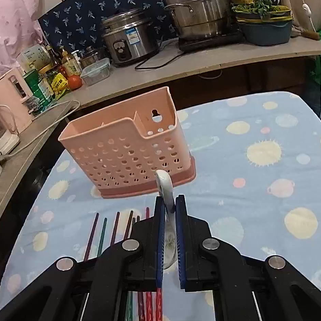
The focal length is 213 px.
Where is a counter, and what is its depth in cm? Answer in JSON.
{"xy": [203, 65], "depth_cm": 66.6}
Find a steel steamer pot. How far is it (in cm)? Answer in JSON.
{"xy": [197, 3], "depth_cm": 67.2}
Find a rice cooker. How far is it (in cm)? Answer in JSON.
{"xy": [130, 35], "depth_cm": 84.6}
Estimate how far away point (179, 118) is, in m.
0.51
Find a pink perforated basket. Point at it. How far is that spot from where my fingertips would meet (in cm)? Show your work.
Where the fingertips would meet: pixel (172, 209), depth ≈ 12.9 cm
Pink perforated basket: pixel (131, 157), depth ≈ 31.3 cm
Ahead = object depth - fingertip depth = 31.3 - 12.9 = 18.4 cm
Right of the fingertips ≈ -5.8 cm
Down from the fingertips ≈ -2.7 cm
Total distance = √(ahead² + right² + down²) = √(18.4² + (-5.8)² + (-2.7)²) = 19.5 cm
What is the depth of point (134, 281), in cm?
6.1
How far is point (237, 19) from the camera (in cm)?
69.1
